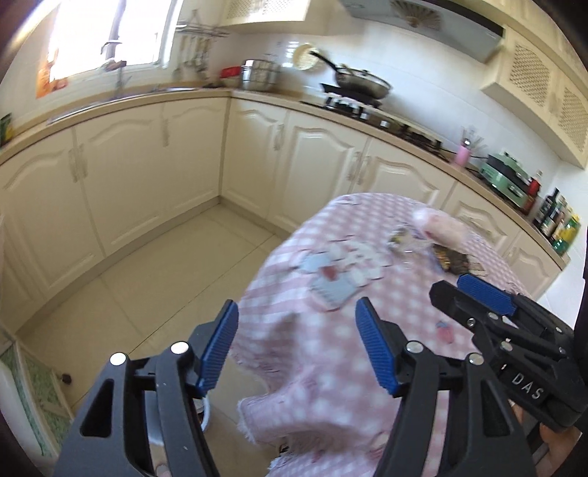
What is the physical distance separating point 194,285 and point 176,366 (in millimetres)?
1035

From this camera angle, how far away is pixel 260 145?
1121 millimetres

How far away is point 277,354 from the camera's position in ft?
0.926

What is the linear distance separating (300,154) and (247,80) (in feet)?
2.604

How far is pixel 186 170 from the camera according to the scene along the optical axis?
1095mm

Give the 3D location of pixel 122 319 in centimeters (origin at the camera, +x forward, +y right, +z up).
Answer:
(73.0, -76.0, -32.7)

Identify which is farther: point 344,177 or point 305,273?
point 344,177

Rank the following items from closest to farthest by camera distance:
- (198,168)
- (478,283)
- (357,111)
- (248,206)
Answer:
(478,283) → (357,111) → (198,168) → (248,206)

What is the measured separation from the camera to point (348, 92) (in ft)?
2.995

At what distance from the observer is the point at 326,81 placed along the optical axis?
1.244m

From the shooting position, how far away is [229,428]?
21.97 inches

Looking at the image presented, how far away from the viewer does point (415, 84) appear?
980 mm

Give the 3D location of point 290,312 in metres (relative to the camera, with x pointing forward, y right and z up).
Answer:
(0.220, -0.006, -0.067)

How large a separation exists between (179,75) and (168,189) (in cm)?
92.9

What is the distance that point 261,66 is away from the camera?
114.7 cm

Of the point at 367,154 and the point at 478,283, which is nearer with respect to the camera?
the point at 478,283

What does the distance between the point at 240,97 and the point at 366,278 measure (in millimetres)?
1206
